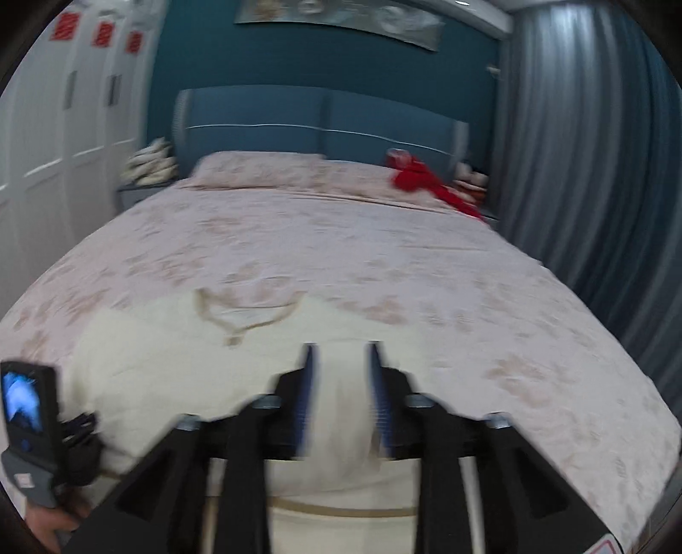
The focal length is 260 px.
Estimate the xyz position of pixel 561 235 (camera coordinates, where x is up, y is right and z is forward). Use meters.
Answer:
(0.303, 1.282, 1.138)

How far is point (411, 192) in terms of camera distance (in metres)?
1.322

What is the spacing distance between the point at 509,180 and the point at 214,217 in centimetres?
189.7

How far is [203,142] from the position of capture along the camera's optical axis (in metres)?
1.283

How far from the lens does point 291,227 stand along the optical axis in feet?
2.547

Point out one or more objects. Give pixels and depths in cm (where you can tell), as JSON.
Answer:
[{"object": "garment", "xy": [192, 362]}, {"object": "bed", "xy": [469, 298], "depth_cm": 57.4}]

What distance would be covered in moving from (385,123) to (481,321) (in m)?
1.483

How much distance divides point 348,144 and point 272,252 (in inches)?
46.80

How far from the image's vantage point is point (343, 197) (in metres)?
1.174

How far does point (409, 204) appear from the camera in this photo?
129.7cm

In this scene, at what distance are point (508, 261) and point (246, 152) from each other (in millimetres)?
1333

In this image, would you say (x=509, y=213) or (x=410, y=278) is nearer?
(x=410, y=278)

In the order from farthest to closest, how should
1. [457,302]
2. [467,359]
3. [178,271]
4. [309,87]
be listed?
1. [309,87]
2. [457,302]
3. [178,271]
4. [467,359]

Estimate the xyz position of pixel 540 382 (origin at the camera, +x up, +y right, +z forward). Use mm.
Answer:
(-172, 358, 357)

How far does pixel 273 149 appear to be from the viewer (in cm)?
139.3

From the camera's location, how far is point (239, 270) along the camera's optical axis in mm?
530

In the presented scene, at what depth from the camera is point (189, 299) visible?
42.1 centimetres
